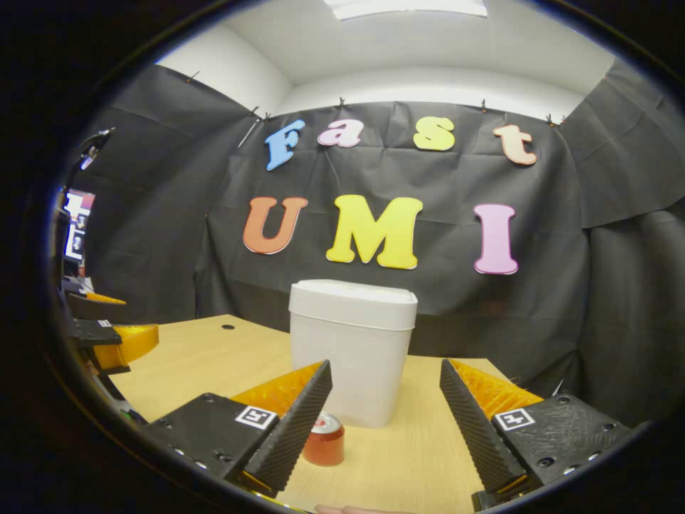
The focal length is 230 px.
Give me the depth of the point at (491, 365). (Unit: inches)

23.2 inches

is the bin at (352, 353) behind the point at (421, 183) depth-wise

No

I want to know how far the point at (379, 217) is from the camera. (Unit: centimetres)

86.2 centimetres

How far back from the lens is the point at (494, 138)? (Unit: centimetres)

73.7 centimetres

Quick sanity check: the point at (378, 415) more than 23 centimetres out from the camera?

Yes

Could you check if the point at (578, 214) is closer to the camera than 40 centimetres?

No

